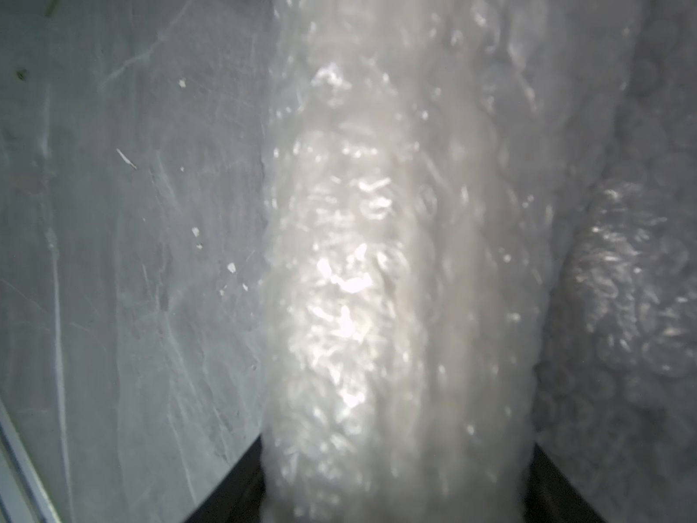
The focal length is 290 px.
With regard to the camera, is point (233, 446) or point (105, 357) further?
point (105, 357)

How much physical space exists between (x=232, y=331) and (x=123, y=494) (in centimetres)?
11.5

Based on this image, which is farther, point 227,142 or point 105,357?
point 105,357

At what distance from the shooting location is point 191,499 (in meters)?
0.154

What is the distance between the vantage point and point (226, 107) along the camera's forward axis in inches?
5.58

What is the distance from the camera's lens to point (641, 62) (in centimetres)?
7.1

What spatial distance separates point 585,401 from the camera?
0.081m

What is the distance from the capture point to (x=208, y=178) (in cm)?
14.8

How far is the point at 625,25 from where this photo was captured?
0.232 ft

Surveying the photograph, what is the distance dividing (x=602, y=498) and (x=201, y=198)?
18.7 cm

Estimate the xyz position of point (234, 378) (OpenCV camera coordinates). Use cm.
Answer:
(-5.1, 5.0, 14.3)

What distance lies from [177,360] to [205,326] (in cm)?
2.6

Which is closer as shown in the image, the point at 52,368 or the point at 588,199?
the point at 588,199

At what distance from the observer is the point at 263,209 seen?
0.440 feet

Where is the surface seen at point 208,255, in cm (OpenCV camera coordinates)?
(-6.5, -0.3, 14.8)

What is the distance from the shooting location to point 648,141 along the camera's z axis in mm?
71

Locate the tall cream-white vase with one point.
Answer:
[400, 236]
